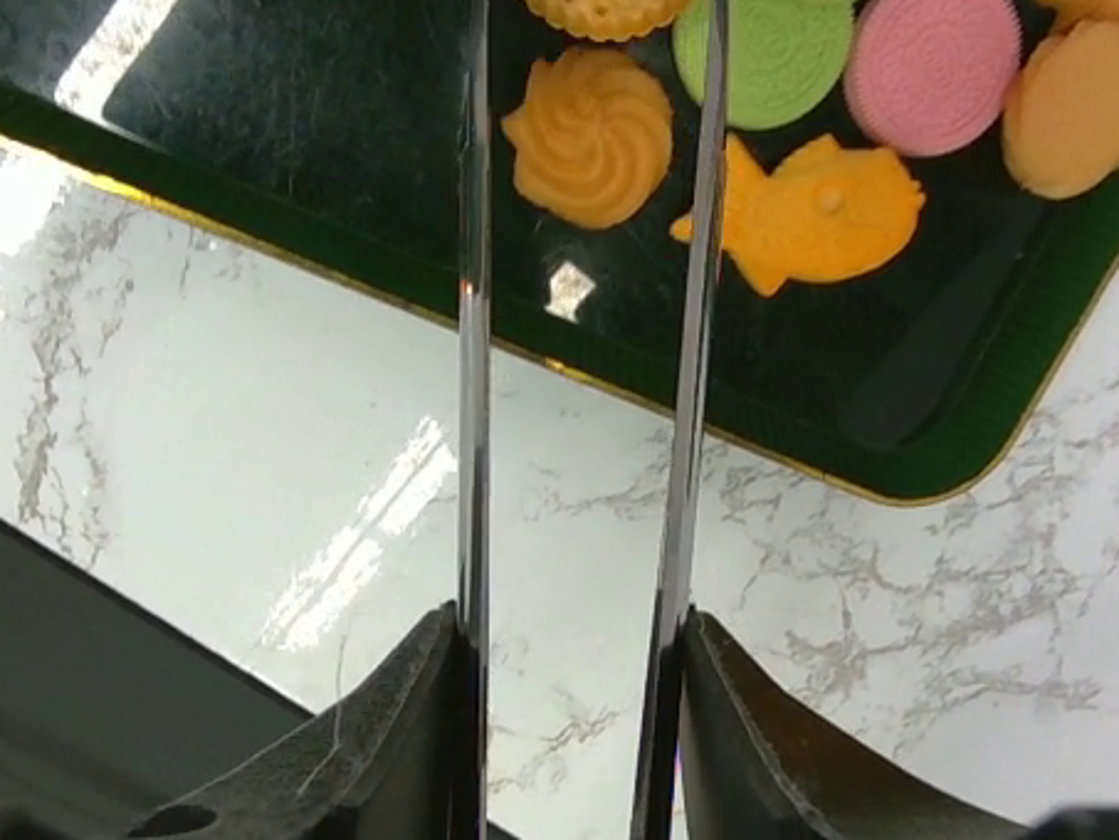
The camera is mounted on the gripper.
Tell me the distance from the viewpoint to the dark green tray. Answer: 0.231 metres.
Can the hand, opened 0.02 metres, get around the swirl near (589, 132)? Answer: No.
